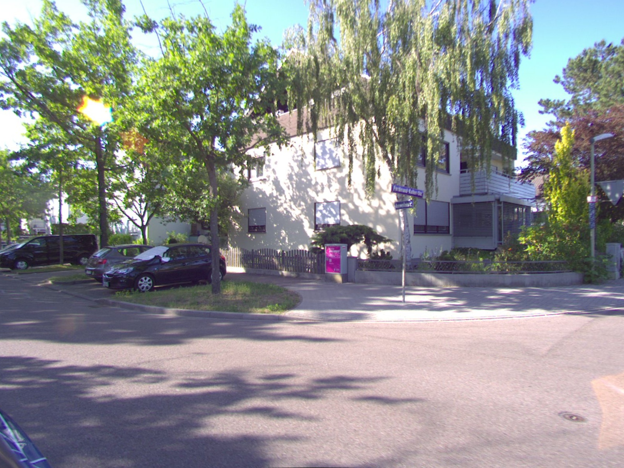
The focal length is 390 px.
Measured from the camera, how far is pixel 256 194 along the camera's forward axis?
21064 millimetres

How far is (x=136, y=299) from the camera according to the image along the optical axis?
34.0 feet

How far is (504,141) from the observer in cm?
1118

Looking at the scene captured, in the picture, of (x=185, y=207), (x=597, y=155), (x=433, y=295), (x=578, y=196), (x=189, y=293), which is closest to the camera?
(x=433, y=295)

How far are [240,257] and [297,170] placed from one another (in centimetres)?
500

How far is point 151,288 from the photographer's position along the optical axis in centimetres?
1218

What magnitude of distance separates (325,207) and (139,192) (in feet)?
52.5

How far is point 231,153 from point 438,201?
1059cm

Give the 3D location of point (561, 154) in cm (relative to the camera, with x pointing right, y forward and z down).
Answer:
(916, 1422, -285)

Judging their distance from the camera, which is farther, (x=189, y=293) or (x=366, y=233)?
(x=366, y=233)

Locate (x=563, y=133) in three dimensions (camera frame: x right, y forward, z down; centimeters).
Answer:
(918, 1411, -356)

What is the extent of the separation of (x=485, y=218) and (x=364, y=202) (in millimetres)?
5710

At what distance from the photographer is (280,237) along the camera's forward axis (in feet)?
64.6

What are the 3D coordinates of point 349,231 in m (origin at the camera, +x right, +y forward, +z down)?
(1.30, 13.61, -0.10)

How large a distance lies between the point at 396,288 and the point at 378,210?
4.67 metres

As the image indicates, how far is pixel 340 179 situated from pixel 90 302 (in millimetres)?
10404

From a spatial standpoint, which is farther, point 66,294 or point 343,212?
point 343,212

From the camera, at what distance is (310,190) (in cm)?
1820

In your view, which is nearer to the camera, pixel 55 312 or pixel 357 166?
pixel 55 312

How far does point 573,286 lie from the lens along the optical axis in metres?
11.7

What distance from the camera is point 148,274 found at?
40.0 feet

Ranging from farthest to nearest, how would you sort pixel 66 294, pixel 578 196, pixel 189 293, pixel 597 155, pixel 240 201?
pixel 240 201 > pixel 597 155 > pixel 578 196 > pixel 66 294 > pixel 189 293

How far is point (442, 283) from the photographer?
1142cm
